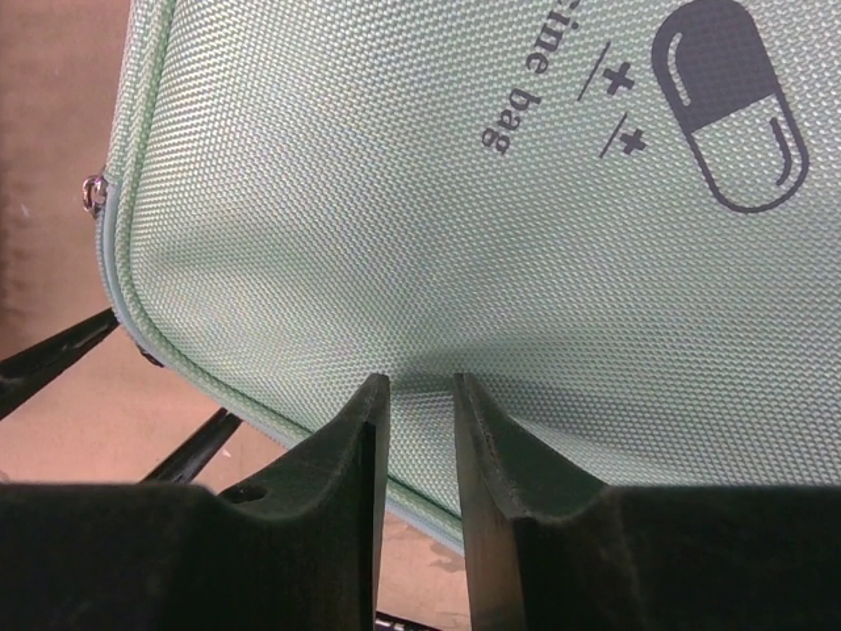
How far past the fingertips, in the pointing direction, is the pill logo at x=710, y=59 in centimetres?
1.6
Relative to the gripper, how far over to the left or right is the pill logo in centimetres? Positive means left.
-5.1
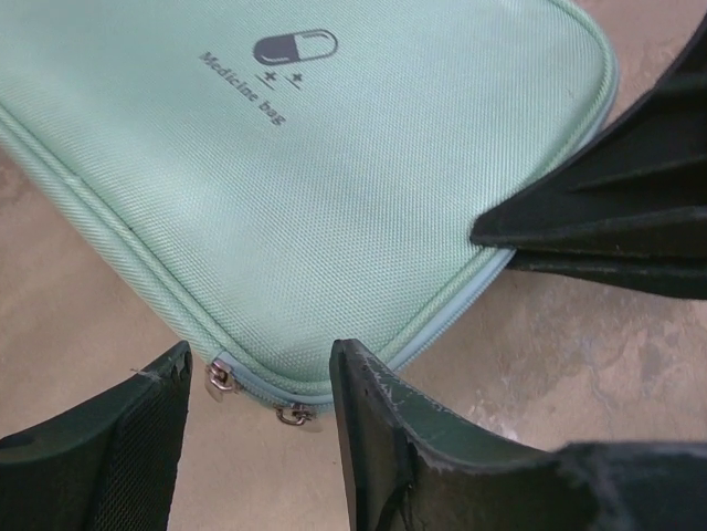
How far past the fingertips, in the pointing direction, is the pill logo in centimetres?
14.1
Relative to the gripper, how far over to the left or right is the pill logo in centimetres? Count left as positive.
-1.4
